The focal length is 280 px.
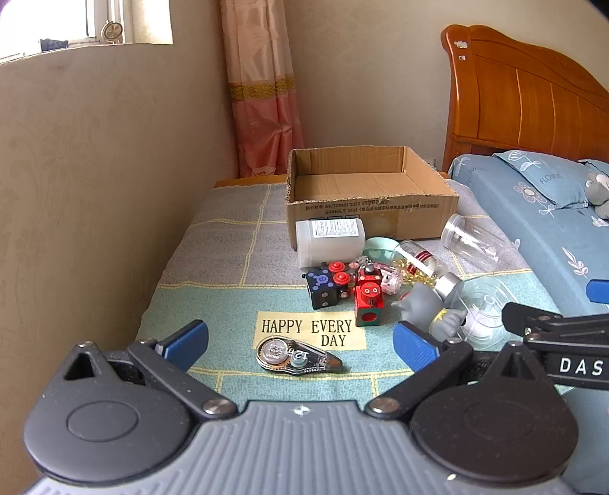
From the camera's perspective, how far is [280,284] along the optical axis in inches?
14.22

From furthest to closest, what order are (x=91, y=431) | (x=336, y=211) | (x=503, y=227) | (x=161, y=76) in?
(x=503, y=227) > (x=161, y=76) > (x=336, y=211) > (x=91, y=431)

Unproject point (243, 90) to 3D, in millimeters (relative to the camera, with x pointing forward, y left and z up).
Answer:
(807, 190, 544)

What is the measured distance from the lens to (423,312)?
26.2cm

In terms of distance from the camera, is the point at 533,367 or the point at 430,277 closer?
the point at 533,367

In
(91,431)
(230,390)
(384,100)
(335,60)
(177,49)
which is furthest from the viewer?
(384,100)

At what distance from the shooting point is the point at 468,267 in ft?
1.170

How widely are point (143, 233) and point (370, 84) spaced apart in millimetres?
1114

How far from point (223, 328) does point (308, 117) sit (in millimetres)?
1120

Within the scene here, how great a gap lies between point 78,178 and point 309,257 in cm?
32.8

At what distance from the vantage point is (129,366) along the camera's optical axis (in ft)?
0.260

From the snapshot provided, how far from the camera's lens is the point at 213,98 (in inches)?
29.39

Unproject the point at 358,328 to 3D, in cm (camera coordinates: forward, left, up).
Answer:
(30.0, -6.3, -7.8)

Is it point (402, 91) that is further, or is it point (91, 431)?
point (402, 91)

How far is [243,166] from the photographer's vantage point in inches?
40.54

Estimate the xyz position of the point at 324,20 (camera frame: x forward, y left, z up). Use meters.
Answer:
(0.891, -0.096, 1.000)

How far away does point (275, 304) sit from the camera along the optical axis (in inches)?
13.26

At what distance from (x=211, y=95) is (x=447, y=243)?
75.7 cm

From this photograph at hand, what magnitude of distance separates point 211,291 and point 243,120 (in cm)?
74.9

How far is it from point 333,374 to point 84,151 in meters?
0.413

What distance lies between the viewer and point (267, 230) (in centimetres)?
45.7

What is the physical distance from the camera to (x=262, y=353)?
0.272 m

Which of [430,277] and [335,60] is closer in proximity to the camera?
[430,277]
